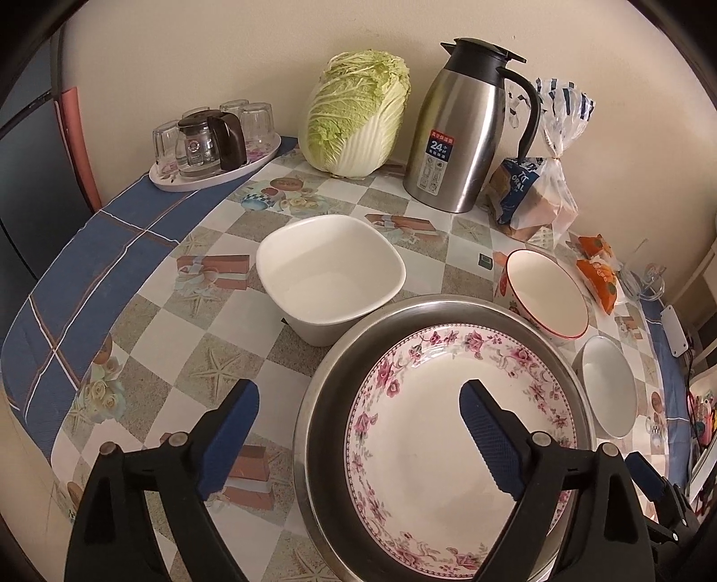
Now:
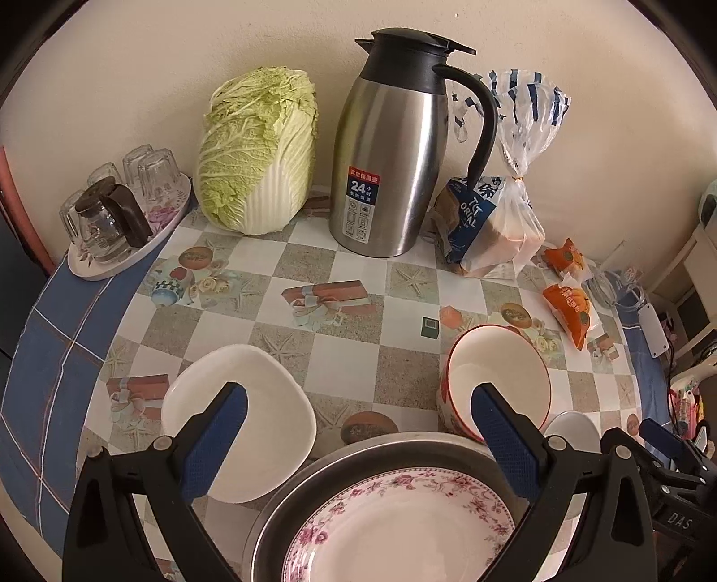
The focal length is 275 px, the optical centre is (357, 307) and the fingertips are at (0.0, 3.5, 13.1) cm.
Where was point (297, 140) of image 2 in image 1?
[394, 104]
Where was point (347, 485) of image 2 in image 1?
[431, 324]
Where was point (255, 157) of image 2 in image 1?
[363, 107]
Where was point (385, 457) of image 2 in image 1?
[462, 312]
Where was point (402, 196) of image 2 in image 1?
[466, 162]
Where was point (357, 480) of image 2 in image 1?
[439, 323]
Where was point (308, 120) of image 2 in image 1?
[403, 92]
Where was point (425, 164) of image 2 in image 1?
[486, 138]
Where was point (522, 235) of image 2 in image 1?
[560, 202]
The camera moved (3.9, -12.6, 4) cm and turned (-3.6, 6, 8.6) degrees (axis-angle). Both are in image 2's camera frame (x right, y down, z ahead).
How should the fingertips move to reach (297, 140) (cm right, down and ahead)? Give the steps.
Match in image 1: (394, 104)
Lens distortion: too large to triangulate
Depth ≈ 24.3 cm
Right of the camera ≈ -6.2 cm
Down from the camera ≈ -17.4 cm
Offset = (right, down, depth) - fingertips = (-6.2, -17.4, 24.3) - (0.0, 3.5, 13.1) = (-6.2, -20.9, 11.2) cm
Would closing now pinch that exact spot? no
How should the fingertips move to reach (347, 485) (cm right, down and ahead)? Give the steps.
Match in image 1: (431, 324)
Lens distortion: too large to triangulate
Depth ≈ 15.9 cm
Right of the camera ≈ -0.6 cm
Down from the camera ≈ 12.1 cm
Offset = (right, down, depth) - fingertips = (-0.6, 12.1, 15.9) - (0.0, 3.5, 13.1) = (-0.6, 8.6, 2.8) cm
Would closing now pinch that exact spot? no
